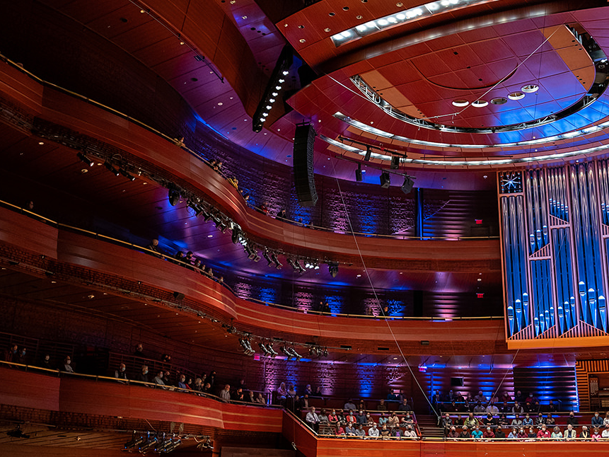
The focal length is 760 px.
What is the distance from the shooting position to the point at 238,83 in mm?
21790

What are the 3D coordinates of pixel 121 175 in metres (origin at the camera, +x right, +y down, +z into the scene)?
(-4.44, -1.29, 18.85)

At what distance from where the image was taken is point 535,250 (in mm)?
27063

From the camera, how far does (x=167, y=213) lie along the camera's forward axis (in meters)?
21.6

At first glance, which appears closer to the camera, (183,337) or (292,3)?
(292,3)

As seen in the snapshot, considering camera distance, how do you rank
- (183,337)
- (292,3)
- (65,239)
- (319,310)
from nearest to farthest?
(65,239), (292,3), (183,337), (319,310)

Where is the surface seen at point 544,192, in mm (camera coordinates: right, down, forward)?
(8782, -1333, 27568)

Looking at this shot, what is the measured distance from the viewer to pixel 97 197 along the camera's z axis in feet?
67.8

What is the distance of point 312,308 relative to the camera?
2923cm

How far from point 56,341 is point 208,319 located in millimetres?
3951

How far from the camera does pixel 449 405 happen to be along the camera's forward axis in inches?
1087

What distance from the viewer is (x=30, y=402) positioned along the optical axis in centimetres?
1547

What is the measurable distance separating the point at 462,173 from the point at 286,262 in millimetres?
7486

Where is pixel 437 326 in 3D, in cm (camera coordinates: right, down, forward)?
(478, 351, 2725)

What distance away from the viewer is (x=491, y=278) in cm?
2887

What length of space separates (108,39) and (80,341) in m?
8.06

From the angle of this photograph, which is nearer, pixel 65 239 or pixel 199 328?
pixel 65 239

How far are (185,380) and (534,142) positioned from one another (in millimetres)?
13812

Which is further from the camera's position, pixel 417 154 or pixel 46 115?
pixel 417 154

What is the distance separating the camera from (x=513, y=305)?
87.5 feet

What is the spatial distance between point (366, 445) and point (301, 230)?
7.63 metres

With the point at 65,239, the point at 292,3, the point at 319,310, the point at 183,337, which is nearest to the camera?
the point at 65,239

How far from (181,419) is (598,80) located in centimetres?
1405
